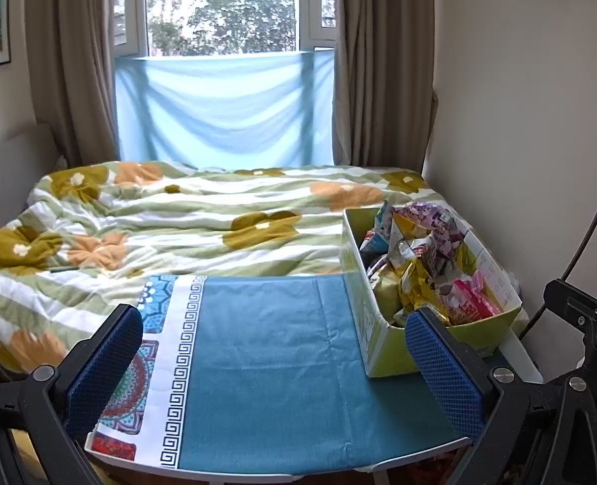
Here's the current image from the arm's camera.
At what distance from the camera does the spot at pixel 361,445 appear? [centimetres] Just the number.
33.9
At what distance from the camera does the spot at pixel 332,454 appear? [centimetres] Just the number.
33.0
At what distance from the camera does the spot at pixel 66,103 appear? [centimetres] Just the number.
116.5
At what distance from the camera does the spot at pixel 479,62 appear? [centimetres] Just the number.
94.5
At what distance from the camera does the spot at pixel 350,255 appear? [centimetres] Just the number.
53.0
